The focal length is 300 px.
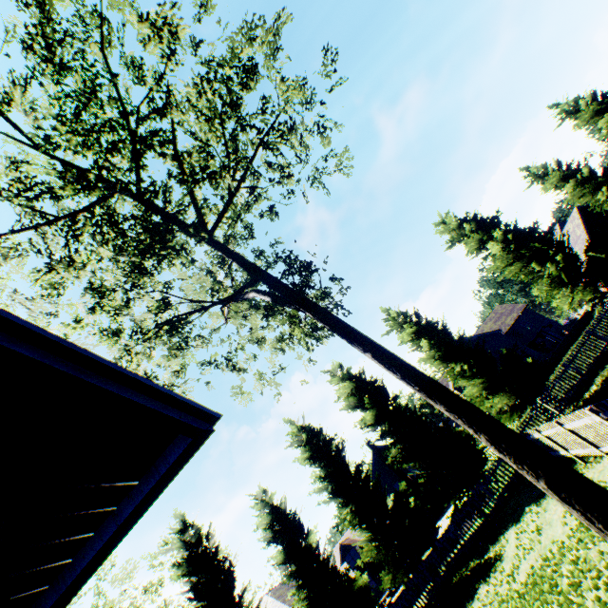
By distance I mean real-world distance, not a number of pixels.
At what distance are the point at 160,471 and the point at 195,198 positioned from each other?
37.9ft

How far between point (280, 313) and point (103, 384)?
10.6 meters

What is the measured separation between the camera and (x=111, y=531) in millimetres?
2379

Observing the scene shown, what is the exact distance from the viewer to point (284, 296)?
10711 mm

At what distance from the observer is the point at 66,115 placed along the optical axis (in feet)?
35.3

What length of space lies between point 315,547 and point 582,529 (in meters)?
16.6

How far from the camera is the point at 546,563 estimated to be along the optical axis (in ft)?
23.8

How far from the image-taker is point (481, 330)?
56250mm

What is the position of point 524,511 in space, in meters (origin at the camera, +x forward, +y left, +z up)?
(11.17, -8.12, -7.63)

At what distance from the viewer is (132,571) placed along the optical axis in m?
31.3

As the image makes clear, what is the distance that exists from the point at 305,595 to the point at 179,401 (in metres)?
21.1

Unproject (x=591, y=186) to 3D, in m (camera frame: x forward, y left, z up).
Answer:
(22.75, -21.51, 8.78)

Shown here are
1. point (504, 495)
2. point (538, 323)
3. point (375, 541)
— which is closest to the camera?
point (504, 495)

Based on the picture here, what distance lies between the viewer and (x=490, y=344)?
4184 cm

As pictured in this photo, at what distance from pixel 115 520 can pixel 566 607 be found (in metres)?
8.01

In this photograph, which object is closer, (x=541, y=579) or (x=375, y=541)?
(x=541, y=579)

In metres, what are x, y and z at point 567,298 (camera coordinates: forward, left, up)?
(20.86, -18.09, 0.36)

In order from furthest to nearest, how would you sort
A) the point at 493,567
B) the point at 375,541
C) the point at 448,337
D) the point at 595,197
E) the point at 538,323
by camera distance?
1. the point at 538,323
2. the point at 595,197
3. the point at 448,337
4. the point at 375,541
5. the point at 493,567

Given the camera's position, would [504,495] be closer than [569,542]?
No

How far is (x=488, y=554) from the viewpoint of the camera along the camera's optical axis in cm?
1177

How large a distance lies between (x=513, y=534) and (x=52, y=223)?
1972cm

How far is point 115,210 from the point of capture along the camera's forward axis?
11547mm
